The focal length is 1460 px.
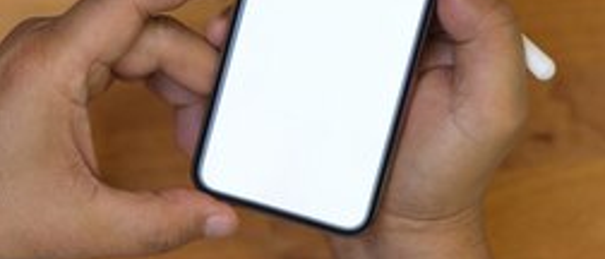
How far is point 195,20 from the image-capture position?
0.69 metres

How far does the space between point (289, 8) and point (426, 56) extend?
0.08 metres

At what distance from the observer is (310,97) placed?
23.5 inches

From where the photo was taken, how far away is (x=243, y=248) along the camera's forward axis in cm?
68

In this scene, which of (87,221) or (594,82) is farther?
(594,82)

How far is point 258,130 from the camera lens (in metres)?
0.60

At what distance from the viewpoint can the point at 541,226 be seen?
2.27ft

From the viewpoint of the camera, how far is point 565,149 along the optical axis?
702 millimetres

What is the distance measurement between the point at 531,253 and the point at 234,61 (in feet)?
0.60

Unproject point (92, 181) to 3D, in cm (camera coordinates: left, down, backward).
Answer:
(9, 2, -60)

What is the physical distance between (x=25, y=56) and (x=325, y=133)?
0.13 metres

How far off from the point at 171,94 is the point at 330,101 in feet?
0.31

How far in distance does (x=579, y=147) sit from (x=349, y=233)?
0.49 ft

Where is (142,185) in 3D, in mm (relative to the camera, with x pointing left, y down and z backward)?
(75, 26, -681)

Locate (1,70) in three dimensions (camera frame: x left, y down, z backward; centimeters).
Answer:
(12, -2, -60)

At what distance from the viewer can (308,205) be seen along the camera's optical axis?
0.60 metres

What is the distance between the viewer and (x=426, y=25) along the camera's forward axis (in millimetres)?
600

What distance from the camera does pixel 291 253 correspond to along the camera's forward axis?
680mm

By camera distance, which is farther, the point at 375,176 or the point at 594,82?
the point at 594,82

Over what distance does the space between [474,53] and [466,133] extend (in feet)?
0.11
